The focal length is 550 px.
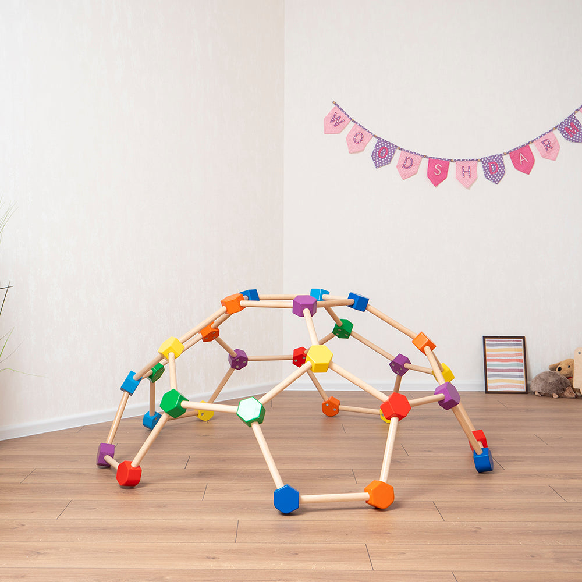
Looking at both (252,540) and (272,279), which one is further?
(272,279)

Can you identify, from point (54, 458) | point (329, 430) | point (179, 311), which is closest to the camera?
point (54, 458)

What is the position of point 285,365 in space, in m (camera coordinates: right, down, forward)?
(-0.03, 0.41, 3.01)

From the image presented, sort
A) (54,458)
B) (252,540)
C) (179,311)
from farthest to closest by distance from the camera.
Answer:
1. (179,311)
2. (54,458)
3. (252,540)

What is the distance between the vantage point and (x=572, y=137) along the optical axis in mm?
2961

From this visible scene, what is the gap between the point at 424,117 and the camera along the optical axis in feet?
9.70

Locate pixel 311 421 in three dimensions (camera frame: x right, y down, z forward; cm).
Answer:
(9, 55, 232)

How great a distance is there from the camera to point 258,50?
2830 millimetres

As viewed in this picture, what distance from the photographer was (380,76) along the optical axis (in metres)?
2.96

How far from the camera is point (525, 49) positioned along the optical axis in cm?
295

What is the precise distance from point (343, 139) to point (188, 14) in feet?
3.23

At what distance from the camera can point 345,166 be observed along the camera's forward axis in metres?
2.97

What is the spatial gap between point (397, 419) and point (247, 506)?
0.46 metres

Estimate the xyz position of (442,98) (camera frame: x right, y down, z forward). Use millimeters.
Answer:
(818, -1041, 2953)

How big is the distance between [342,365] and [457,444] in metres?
1.05

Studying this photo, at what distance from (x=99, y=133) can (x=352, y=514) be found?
1807 mm

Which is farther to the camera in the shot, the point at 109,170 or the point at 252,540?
the point at 109,170

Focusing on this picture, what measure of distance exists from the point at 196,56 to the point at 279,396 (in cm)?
171

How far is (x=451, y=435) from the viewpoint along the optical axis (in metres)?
2.10

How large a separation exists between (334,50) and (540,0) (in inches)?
44.6

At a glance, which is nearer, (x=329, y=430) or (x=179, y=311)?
(x=329, y=430)

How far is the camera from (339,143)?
2.96 m

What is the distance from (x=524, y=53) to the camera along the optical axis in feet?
9.68
